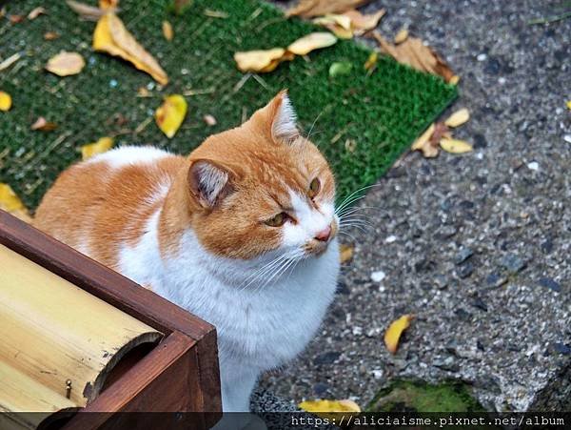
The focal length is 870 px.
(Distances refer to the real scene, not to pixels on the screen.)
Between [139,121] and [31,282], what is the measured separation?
1.93m

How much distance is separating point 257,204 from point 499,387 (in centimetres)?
102

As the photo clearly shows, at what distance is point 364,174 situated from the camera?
3.23m

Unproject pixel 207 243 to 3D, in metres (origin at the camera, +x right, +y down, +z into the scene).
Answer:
(-0.18, 0.07, 2.05)

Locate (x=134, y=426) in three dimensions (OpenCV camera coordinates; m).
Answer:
(-0.27, 0.38, 1.55)

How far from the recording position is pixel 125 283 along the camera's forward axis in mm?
1687

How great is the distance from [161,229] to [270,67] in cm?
158

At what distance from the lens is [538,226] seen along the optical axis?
295cm

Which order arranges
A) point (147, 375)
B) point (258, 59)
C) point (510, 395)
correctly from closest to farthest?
point (147, 375)
point (510, 395)
point (258, 59)

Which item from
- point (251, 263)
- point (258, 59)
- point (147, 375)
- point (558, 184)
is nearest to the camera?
point (147, 375)

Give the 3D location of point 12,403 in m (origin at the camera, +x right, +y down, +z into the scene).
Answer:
(-0.45, 0.31, 1.45)

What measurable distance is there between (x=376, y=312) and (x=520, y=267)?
1.61 ft

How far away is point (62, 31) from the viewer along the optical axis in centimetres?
381

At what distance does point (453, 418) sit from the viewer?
8.26 ft

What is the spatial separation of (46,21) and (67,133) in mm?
672

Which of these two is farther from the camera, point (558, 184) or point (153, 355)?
point (558, 184)

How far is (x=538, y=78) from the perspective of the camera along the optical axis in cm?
337

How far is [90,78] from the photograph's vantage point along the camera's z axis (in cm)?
366

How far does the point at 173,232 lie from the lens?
2115mm

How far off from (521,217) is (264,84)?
3.92 ft

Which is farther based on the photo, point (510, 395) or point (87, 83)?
point (87, 83)

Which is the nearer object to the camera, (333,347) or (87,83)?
(333,347)

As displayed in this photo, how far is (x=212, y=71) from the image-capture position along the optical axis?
365 centimetres
